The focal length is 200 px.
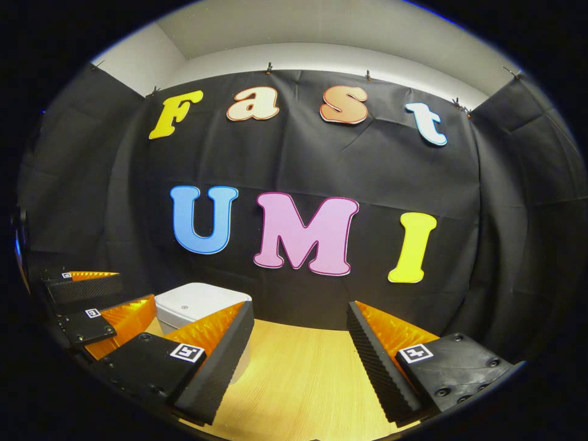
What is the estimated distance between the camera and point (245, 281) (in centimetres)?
70.5

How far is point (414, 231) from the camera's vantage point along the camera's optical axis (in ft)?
2.006

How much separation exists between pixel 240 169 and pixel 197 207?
235 millimetres

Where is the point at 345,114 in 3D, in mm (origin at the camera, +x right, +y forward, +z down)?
(207, 661, -487)

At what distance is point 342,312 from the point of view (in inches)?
26.46

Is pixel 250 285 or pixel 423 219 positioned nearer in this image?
pixel 423 219

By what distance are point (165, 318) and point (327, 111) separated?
93.0 cm

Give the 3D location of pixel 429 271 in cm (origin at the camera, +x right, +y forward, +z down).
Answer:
(53.4, 61.0, 22.0)

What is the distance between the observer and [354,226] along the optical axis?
63.6cm

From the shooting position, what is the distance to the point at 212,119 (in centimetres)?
70.0

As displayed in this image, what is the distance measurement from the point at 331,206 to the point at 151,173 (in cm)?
79.8

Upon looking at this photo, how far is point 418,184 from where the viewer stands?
0.616m

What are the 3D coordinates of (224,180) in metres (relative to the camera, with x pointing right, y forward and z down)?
(-0.261, 0.690, -0.172)

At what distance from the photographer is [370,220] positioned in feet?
2.067

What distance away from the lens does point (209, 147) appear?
698 mm

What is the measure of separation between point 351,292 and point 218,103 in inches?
41.98

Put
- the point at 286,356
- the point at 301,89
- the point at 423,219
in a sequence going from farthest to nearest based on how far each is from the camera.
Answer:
the point at 301,89
the point at 423,219
the point at 286,356

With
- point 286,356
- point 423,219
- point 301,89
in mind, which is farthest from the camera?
point 301,89

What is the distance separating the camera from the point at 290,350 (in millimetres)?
553

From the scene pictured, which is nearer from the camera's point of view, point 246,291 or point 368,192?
point 368,192

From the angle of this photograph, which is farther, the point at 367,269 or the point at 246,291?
the point at 246,291

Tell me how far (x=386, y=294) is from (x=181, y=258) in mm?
841

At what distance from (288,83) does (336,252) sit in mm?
850
